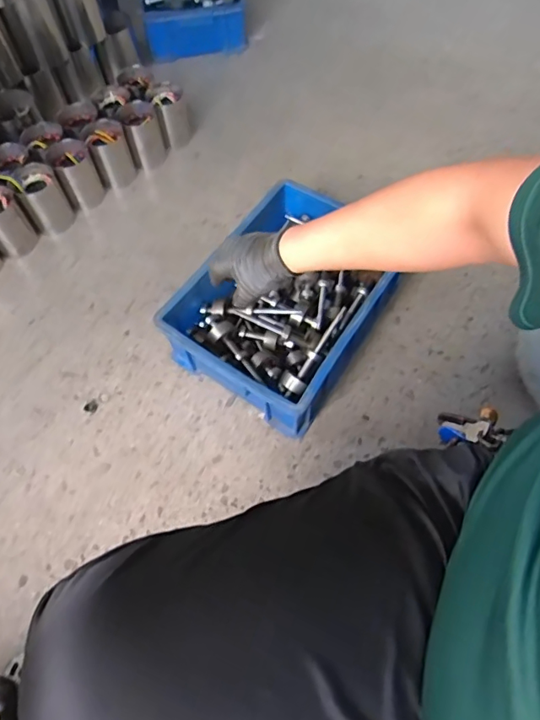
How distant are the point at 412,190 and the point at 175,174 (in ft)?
2.906

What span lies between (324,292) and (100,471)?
1.591 feet

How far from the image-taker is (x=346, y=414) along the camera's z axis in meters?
0.886

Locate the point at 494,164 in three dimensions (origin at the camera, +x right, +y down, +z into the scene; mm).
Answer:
(190, -167, 401)

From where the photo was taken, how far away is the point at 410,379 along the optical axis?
36.11 inches

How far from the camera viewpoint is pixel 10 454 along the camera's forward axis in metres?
0.879

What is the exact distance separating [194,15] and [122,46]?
209 millimetres

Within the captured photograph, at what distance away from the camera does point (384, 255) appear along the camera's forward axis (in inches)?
19.96

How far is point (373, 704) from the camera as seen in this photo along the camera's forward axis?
36.6 centimetres

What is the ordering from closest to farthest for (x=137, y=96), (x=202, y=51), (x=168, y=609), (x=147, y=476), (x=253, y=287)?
(x=168, y=609)
(x=253, y=287)
(x=147, y=476)
(x=137, y=96)
(x=202, y=51)

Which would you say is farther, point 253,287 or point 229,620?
point 253,287

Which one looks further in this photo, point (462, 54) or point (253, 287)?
point (462, 54)

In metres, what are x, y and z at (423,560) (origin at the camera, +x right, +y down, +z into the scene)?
(0.115, 0.146, 0.400)

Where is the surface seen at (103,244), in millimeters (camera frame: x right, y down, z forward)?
(-382, -273, 1124)

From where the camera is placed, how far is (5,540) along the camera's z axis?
81.6 centimetres

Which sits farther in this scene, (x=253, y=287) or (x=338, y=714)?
(x=253, y=287)

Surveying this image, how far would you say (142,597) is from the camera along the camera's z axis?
0.351 meters

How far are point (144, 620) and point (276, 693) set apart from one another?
0.306 feet

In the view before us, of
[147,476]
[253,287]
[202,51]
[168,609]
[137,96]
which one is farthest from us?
[202,51]

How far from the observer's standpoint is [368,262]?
0.536 metres

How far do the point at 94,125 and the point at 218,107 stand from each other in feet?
1.238

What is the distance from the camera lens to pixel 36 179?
99.4 centimetres

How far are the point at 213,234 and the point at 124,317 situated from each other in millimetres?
267
